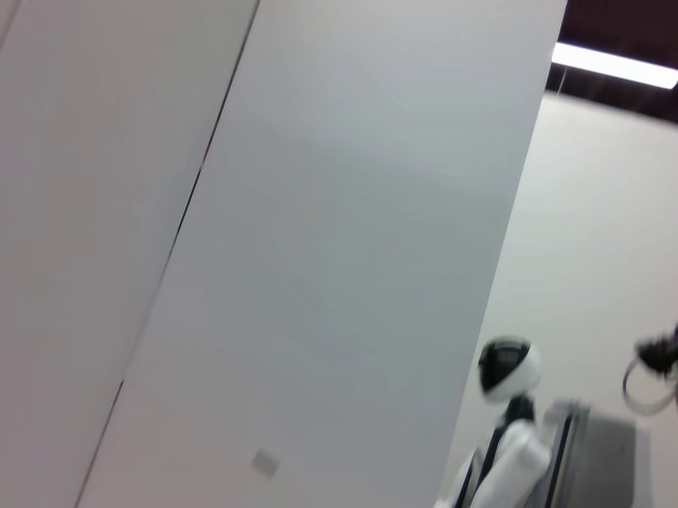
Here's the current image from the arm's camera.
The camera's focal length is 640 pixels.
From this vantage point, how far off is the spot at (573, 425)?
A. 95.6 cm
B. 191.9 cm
B. 191.9 cm
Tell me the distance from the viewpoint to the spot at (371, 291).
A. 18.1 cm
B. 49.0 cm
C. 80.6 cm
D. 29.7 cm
C. 80.6 cm
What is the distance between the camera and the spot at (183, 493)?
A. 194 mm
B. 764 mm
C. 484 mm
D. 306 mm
B. 764 mm
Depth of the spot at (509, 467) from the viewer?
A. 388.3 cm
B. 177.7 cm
B. 177.7 cm
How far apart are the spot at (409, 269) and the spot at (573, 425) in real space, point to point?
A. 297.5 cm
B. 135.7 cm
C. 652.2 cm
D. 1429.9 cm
B. 135.7 cm
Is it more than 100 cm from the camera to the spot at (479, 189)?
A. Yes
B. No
B. No
